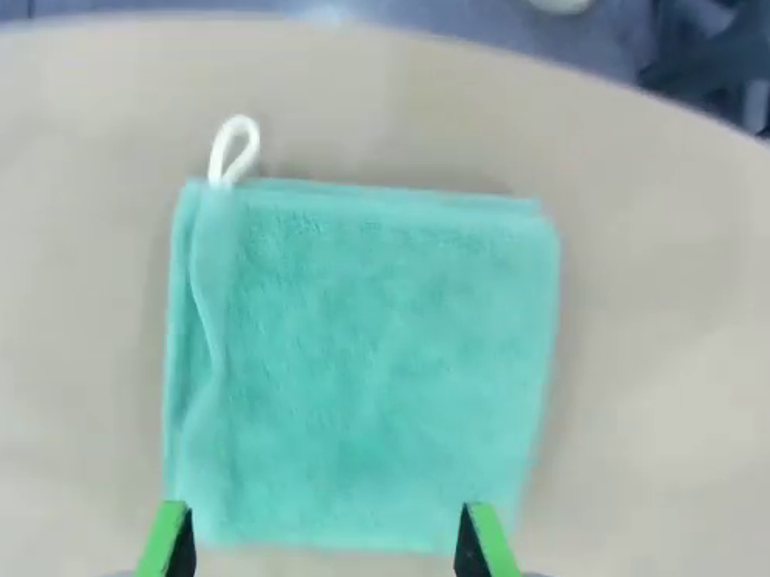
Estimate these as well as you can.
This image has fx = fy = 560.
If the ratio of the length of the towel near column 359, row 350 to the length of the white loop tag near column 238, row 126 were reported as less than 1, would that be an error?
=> Yes.
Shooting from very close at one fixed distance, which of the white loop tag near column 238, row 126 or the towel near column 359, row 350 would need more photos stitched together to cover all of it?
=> The towel.
